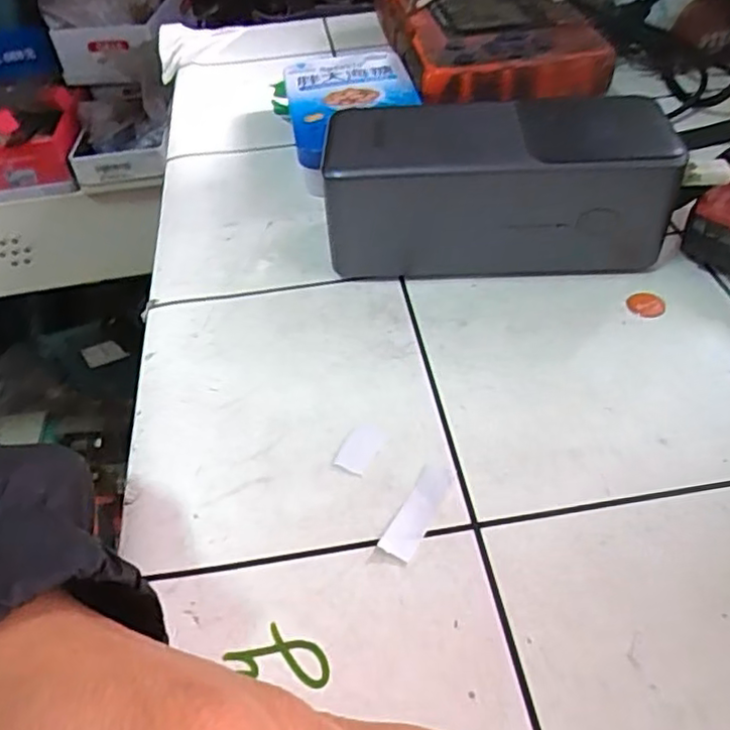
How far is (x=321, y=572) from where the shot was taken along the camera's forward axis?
18.8cm

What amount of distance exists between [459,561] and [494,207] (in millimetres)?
128

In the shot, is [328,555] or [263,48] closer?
[328,555]

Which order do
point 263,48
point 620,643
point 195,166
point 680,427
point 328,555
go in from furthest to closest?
point 263,48 > point 195,166 > point 680,427 > point 328,555 > point 620,643

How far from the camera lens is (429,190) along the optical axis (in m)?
0.240

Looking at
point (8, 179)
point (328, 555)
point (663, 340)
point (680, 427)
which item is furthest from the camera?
point (8, 179)

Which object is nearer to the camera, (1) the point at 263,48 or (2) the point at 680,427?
(2) the point at 680,427

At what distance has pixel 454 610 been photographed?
0.582 ft

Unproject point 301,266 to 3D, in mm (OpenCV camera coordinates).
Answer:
(-26, -41, 281)

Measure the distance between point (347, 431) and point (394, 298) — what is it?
0.068 meters

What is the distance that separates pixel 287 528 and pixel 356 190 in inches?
4.80

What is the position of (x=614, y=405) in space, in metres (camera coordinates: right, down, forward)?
(0.082, 0.013, 0.220)

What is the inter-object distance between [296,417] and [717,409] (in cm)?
13.8

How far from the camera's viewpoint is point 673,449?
20.8 cm

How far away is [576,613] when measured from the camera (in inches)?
6.85

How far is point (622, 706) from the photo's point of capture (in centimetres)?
15.8

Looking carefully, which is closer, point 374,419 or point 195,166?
point 374,419

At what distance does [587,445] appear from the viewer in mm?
211

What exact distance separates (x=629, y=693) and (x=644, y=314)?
14.0 cm

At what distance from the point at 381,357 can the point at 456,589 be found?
0.296 feet

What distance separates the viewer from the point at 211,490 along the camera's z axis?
207 mm

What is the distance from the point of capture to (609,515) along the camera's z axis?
0.194 metres

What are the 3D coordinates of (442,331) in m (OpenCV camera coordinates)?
(0.029, -0.013, 0.250)
